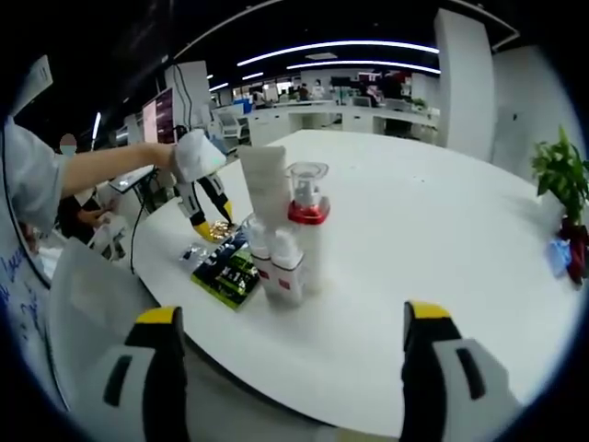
Say how far the surface at x=262, y=330 is from the pump bottle at x=306, y=221. (in m)
Answer: 0.146 meters.
which is deeper the surface at x=425, y=211 or the surface at x=222, y=91
Answer: The surface at x=222, y=91.
For this image, is the pump bottle at x=306, y=221 less than 0.08 meters away from the camera?
Answer: No.
How far back from the lens is the surface at x=309, y=225 (m)?
Answer: 0.181 meters.
